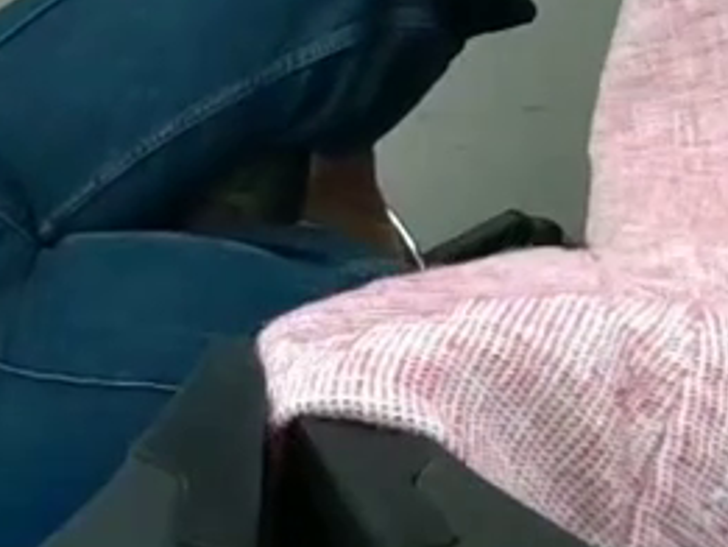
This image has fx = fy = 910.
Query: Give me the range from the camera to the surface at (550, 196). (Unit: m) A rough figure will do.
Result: 1.25 m
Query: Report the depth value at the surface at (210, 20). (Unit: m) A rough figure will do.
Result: 0.56 m
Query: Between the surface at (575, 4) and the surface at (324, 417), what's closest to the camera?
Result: The surface at (324, 417)
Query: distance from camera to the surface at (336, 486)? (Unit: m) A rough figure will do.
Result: 0.08 m
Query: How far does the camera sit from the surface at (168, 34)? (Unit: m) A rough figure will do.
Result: 0.56 m
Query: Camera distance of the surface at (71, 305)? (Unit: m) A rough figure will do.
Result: 0.56 m
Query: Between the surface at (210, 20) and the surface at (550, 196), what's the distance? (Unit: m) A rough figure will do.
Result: 0.77 m
